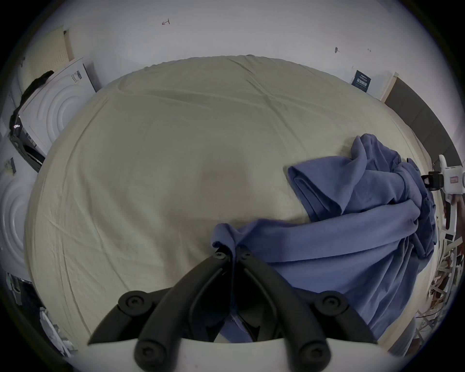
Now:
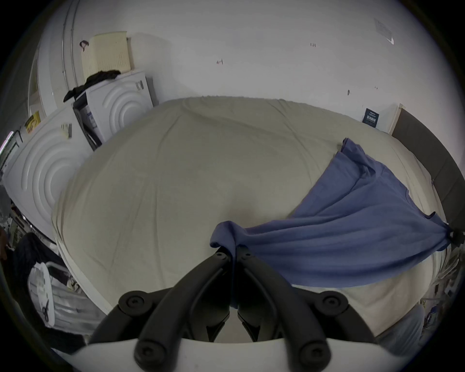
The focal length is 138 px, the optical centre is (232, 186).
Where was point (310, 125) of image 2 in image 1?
[292, 84]
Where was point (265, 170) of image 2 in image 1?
[189, 211]
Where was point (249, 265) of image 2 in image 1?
on the gripper
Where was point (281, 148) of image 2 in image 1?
[235, 133]
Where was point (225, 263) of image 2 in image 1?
on the gripper
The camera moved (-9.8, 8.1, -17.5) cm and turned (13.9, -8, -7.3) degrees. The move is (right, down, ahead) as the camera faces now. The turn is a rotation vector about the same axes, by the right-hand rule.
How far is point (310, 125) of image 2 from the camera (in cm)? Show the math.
In image 1: (292, 84)
Lens distortion: too large to triangulate
Estimated depth ≈ 46.5 cm
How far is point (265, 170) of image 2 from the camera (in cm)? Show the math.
In image 1: (189, 211)
Lens distortion: small
Corrected for the turn = (189, 211) rotated by (-13.9, 8, 7.3) degrees = (202, 241)
Disparity in y = 241 - 170 = 71 px
Pixels from centre = 241 - 186 = 55 px
Depth = (focal length * move down - pixels from centre * move ahead) / disparity = (138 * 8.1 - 55 * (-17.5)) / 71 = (1117.8 - (-962.5)) / 71 = 2080.3 / 71 = 29.3 cm
